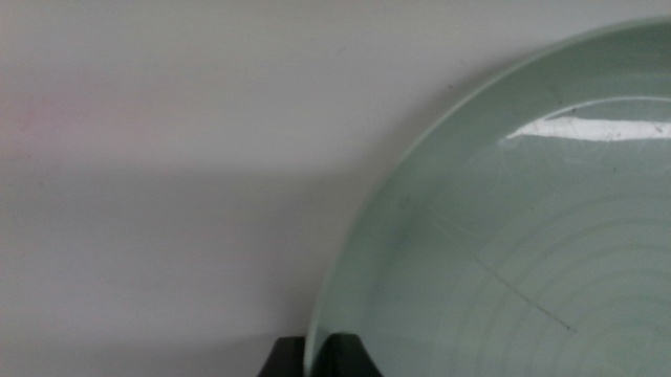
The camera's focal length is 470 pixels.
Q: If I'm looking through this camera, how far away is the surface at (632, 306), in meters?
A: 0.120 meters.
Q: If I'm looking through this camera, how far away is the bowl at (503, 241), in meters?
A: 0.116 meters.
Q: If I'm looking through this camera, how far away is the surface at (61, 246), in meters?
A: 0.117 meters.
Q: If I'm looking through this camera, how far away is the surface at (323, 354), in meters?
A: 0.102 meters.
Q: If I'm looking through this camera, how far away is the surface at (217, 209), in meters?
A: 0.115 meters.
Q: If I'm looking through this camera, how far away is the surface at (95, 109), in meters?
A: 0.111 meters.
